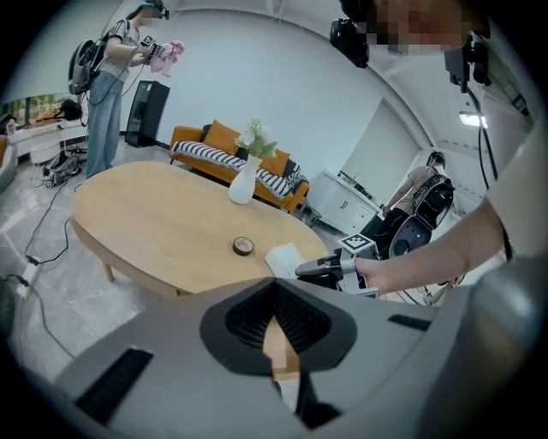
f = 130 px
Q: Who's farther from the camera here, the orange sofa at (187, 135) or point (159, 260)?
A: The orange sofa at (187, 135)
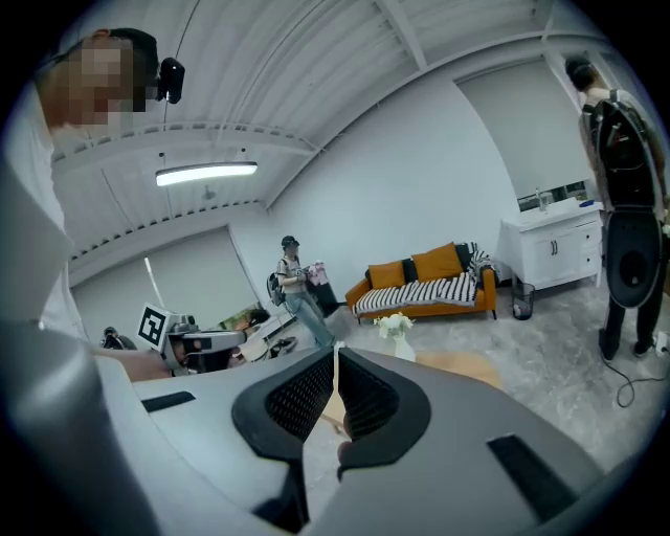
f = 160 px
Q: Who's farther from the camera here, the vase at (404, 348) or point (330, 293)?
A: Point (330, 293)
